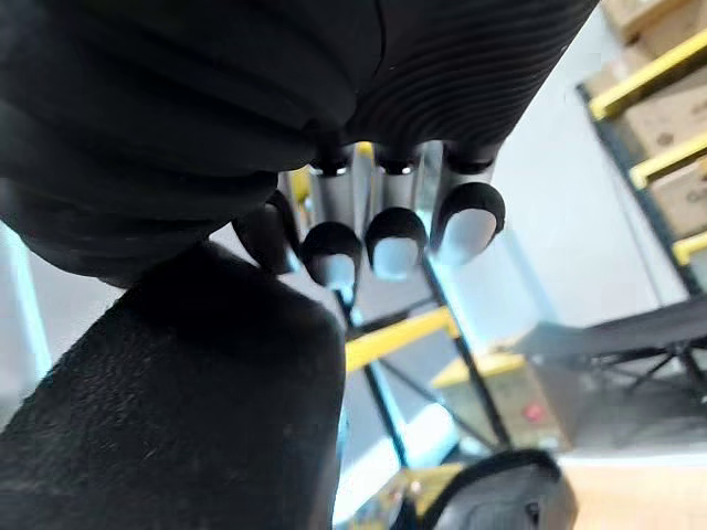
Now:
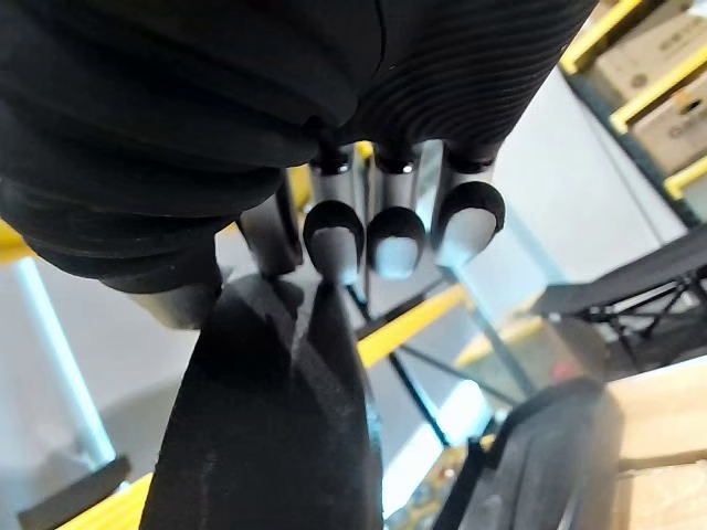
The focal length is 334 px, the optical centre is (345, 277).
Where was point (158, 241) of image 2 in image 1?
on the gripper
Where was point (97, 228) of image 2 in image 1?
on the gripper
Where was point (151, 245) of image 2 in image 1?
on the gripper
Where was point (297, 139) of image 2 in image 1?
on the gripper
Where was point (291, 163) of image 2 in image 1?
on the gripper
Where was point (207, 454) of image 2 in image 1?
on the gripper
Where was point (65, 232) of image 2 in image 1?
on the gripper
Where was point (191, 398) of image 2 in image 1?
on the gripper
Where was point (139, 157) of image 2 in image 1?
on the gripper
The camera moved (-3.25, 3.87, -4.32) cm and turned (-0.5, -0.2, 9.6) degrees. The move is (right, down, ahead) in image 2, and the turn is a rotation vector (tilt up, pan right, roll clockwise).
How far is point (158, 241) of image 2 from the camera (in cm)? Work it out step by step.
Match in image 1: it moves with the camera, so can't triangulate
Depth by eye ≈ 6.7 cm
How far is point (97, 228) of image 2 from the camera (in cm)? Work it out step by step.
Match in image 1: it moves with the camera, so can't triangulate
Depth by eye ≈ 6.0 cm
